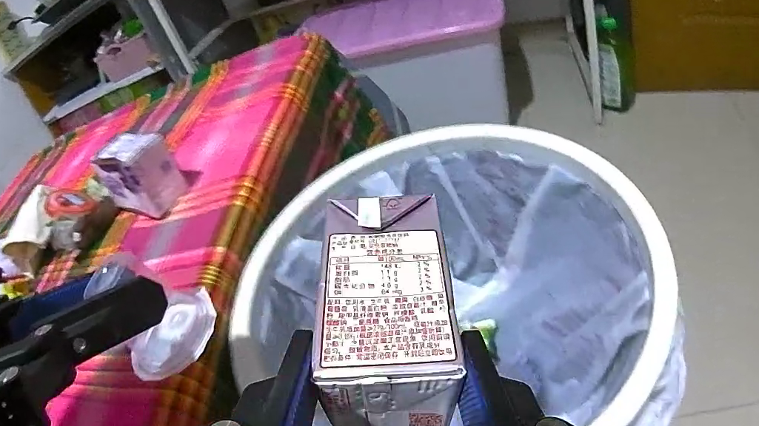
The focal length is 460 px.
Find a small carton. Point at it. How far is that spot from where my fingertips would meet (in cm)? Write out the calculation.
Where the fingertips would meet: pixel (386, 357), depth: about 12.9 cm
Small carton: pixel (387, 353), depth: about 10.9 cm
Forward = object depth - fingertip depth = 10.9 - 12.9 = -2.0 cm
Right of the fingertips: about 0.0 cm
Down from the fingertips: about -0.7 cm
Straight-line distance = sqrt(forward^2 + right^2 + down^2) = sqrt((-2.0)^2 + 0.0^2 + (-0.7)^2) = 2.1 cm
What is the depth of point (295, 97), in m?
0.394
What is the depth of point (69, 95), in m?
1.274
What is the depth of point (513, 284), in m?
0.358
